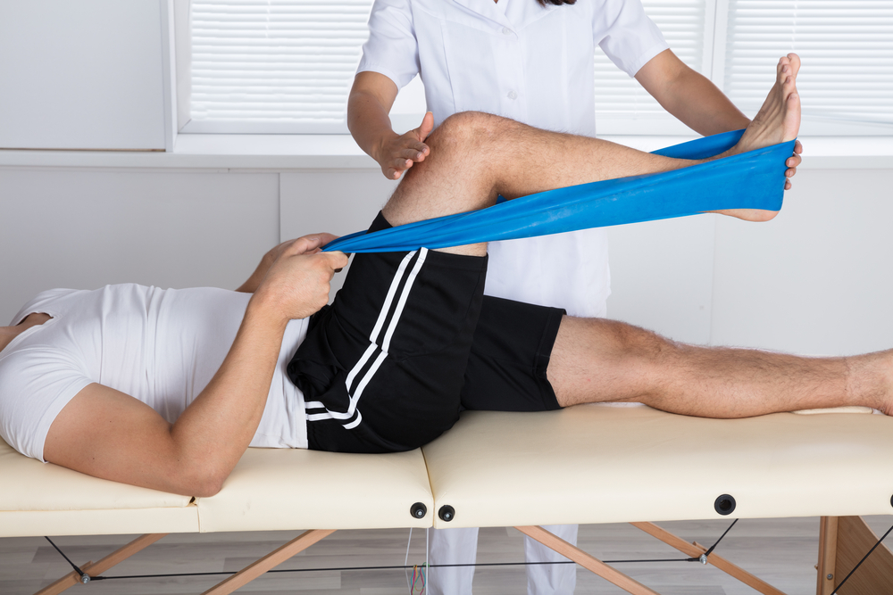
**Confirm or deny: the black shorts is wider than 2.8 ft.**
No.

